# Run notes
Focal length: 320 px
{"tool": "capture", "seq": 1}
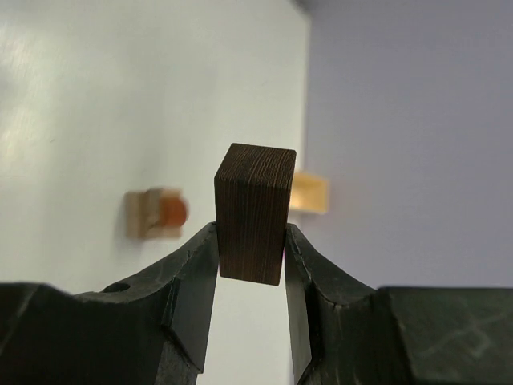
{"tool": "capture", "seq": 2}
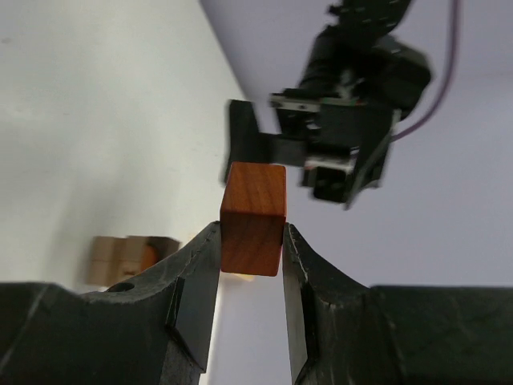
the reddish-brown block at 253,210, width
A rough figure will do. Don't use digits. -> three centimetres
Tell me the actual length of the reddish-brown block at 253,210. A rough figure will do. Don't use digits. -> six centimetres
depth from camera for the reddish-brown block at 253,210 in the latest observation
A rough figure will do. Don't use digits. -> fourteen centimetres
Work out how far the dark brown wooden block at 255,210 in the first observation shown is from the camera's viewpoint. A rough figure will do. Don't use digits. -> twelve centimetres
